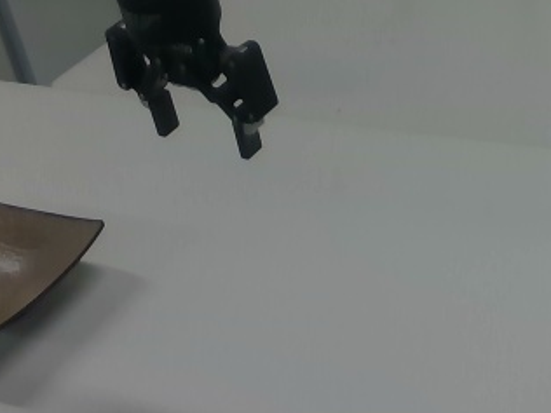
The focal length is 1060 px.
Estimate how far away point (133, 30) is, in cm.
80.8
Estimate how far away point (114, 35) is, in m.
0.86
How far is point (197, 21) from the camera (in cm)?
80.3
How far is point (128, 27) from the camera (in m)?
0.81
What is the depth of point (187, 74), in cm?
83.3
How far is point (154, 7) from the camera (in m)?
0.79
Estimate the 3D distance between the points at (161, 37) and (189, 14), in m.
0.03
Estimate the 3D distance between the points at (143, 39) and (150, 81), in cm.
6.8
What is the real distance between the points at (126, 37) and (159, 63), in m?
0.05
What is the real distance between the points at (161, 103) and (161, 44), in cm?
11.0
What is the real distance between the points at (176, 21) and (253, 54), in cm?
6.3
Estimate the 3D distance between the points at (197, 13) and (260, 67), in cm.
6.4
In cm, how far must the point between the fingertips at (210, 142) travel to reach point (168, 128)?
4.4
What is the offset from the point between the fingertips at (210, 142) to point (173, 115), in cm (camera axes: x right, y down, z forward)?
-3.5, -2.3, 1.8
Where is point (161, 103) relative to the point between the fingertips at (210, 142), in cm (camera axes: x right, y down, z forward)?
-4.2, -3.3, 0.2
